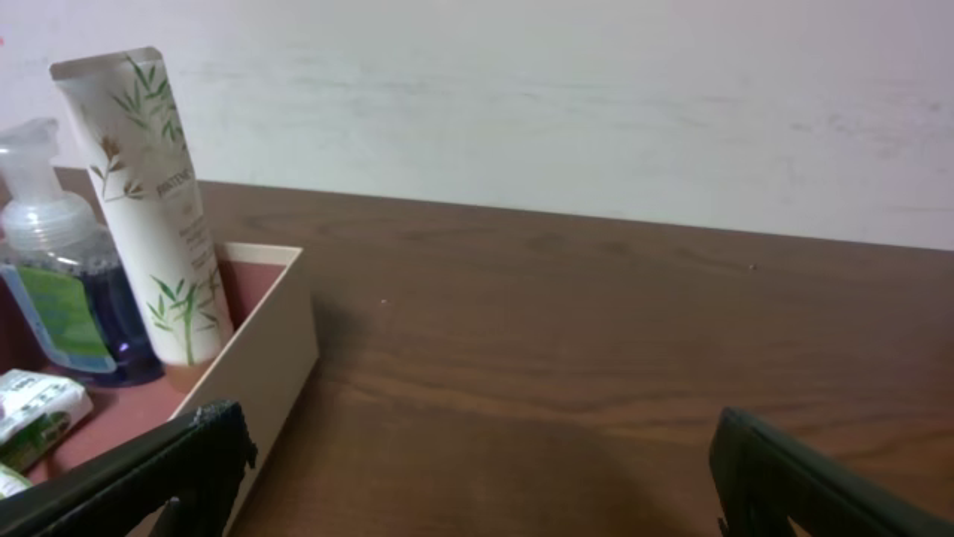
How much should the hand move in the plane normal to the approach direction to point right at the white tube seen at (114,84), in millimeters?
183mm left, 54mm up
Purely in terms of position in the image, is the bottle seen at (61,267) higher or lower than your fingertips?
higher
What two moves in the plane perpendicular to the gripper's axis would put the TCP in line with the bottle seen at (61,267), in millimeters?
239mm left, 45mm down
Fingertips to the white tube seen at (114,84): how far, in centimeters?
26.6cm
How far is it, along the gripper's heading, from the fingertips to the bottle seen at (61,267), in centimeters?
17.8cm
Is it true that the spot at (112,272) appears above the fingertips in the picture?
yes
